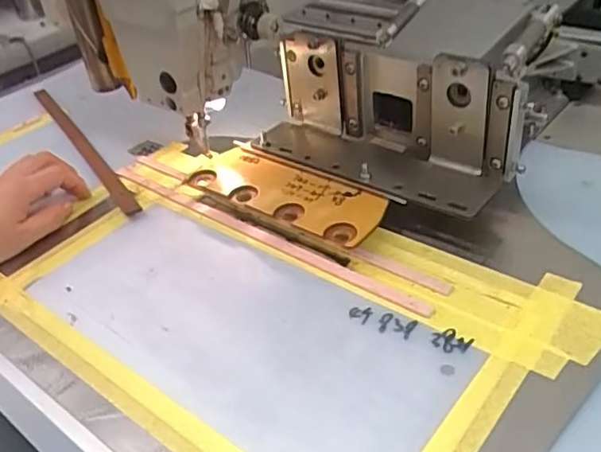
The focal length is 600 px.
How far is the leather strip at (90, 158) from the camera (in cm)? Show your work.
Edges: (42, 89), (135, 213)
Real size ≈ 16.6 cm
Apparent size = √((135 - 42)² + (213 - 89)²) = 155 px
Distance = focal length × real size / apparent size = 600 × 16.6 / 155 = 64.3 cm
